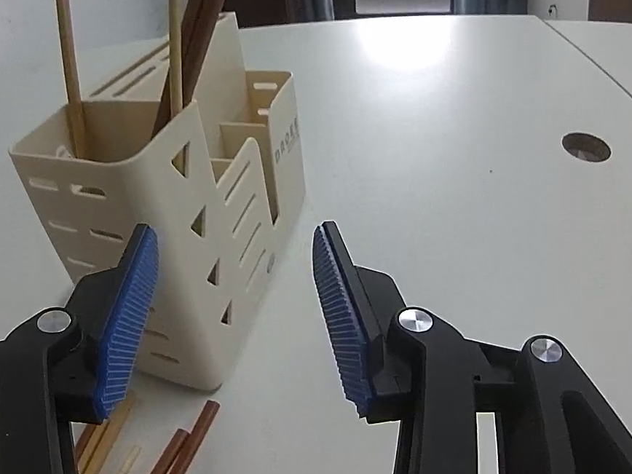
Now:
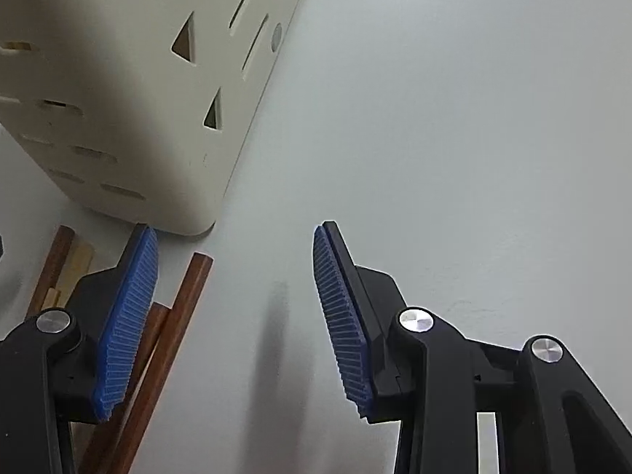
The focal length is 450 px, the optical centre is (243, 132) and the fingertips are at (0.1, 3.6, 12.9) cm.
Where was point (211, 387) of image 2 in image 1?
out of view
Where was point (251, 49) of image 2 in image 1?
[253, 273]
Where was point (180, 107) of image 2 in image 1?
[208, 311]
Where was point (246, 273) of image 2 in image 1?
[246, 416]
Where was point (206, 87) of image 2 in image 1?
[224, 299]
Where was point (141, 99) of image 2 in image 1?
[188, 310]
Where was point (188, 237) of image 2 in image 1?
[204, 391]
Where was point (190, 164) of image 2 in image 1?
[210, 344]
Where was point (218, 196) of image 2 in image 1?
[226, 365]
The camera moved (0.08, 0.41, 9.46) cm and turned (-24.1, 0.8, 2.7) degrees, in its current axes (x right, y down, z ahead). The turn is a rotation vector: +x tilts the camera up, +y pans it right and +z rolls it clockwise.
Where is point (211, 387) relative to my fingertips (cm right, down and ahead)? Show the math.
Match in image 1: out of view, so can't triangulate
Depth ≈ 13.4 cm
Right of the camera ≈ -1.1 cm
Down from the camera ≈ 8.6 cm
From the fingertips = (right, down, depth) − fingertips = (-1.1, 8.6, 13.4) − (0.1, 3.6, 12.9) = (-1.2, 5.0, 0.5) cm
Would closing now pinch that exact spot? no
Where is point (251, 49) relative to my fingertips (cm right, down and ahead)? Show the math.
Match in image 1: (253, 273)
Lens distortion: too large to triangulate
Depth ≈ 18.0 cm
Right of the camera = (x − centre x) × depth / focal length = (251 − 243) × 18.0 / 450 = 0.3 cm
Down from the camera = (y − centre y) × depth / focal length = (49 − 132) × 18.0 / 450 = -3.3 cm
From the fingertips = (right, down, depth) − fingertips = (0.3, -3.3, 18.0) − (0.1, 3.6, 12.9) = (0.2, -6.9, 5.1) cm
Would closing now pinch that exact spot? no
